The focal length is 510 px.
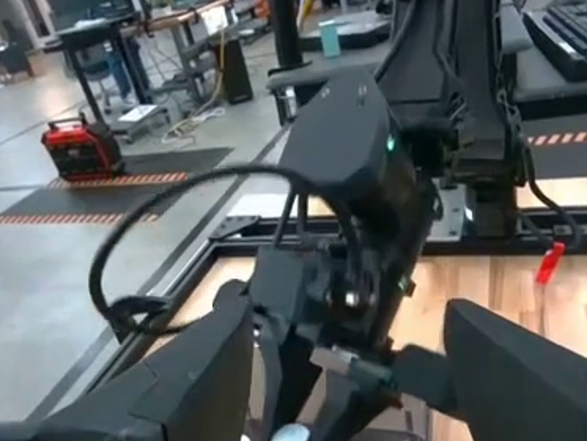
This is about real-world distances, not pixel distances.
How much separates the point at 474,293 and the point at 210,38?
4274mm

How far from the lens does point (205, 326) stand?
3.54 inches

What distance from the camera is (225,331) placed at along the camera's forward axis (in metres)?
0.09

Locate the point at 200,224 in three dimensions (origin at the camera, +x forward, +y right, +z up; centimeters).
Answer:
(267.2, -48.2, -2.2)

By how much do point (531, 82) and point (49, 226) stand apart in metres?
2.99

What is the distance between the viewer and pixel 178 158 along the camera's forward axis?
3666mm

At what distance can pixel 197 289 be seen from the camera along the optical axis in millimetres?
656

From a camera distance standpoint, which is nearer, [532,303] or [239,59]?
[532,303]

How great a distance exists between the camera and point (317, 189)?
0.885 feet

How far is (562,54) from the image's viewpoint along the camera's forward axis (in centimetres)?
86.3

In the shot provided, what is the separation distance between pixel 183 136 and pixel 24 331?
7.264 ft

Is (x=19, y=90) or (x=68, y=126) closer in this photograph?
(x=68, y=126)

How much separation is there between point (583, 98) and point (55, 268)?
2527 millimetres

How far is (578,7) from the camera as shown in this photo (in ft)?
3.56

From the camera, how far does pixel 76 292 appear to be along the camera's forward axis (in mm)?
2382

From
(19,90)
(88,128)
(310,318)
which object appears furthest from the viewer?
(19,90)

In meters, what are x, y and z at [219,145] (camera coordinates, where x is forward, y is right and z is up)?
(3.670, -0.527, 0.533)

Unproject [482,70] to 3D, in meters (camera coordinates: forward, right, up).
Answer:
(0.426, 0.159, 0.126)

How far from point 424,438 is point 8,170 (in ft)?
15.40

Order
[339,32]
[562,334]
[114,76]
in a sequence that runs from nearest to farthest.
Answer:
[562,334] → [339,32] → [114,76]

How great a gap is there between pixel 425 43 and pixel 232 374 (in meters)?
0.33

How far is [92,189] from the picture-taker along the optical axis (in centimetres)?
348.2

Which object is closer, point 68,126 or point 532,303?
point 532,303
